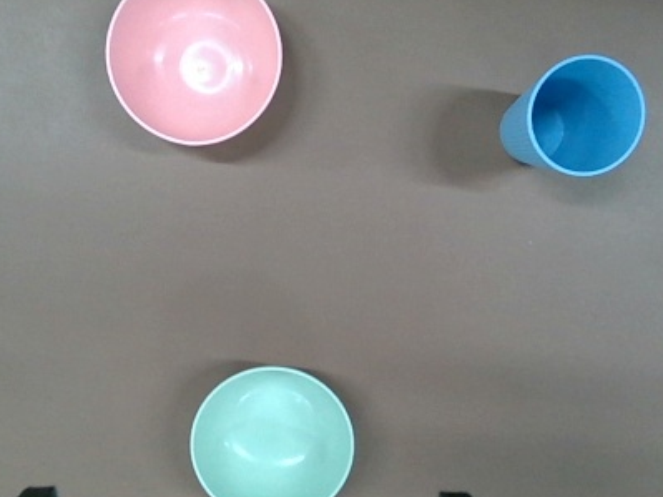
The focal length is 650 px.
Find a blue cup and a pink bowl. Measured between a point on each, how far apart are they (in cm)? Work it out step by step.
Blue cup: pixel (579, 120), depth: about 52.6 cm
Pink bowl: pixel (195, 40), depth: about 53.4 cm
Difference in the image plane: about 32.4 cm
Depth difference = 53.4 - 52.6 = 0.8 cm
Total distance = sqrt(difference in the image plane^2 + depth difference^2) = sqrt(32.4^2 + 0.8^2) = 32.4 cm
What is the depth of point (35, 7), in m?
0.543
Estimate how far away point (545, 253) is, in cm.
56.6
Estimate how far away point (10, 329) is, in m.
0.574
